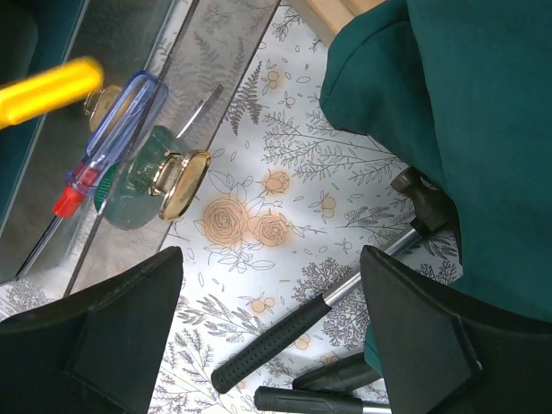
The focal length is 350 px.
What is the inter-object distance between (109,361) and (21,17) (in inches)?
9.53

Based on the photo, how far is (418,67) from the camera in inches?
8.15

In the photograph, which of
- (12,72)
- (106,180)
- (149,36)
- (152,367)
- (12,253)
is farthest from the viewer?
(149,36)

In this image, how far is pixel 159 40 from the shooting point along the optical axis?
0.295 m

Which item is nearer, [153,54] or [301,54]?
[301,54]

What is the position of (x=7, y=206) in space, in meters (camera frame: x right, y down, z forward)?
(-0.186, -0.001, 0.240)

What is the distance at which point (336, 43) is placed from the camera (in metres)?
0.213

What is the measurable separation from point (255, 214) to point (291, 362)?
13.0 cm

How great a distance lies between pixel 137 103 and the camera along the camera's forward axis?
19.7 centimetres

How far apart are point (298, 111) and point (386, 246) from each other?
124 millimetres

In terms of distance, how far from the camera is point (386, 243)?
0.265 meters

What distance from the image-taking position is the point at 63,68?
0.626 feet

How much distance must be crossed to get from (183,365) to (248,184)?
178 mm

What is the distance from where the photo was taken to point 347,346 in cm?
28.5

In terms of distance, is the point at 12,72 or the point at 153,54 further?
the point at 153,54

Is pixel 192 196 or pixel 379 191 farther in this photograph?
pixel 379 191

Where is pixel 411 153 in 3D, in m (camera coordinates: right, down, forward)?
(0.087, -0.035, 0.226)

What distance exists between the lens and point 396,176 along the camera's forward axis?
25.9cm

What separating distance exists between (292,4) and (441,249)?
214 millimetres

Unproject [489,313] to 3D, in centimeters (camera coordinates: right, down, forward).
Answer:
(4.8, 2.4, 7.8)

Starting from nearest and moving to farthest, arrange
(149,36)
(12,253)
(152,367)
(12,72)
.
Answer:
(152,367)
(12,72)
(12,253)
(149,36)

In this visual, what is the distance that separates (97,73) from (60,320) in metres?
0.176

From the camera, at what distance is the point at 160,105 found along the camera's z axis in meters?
0.143
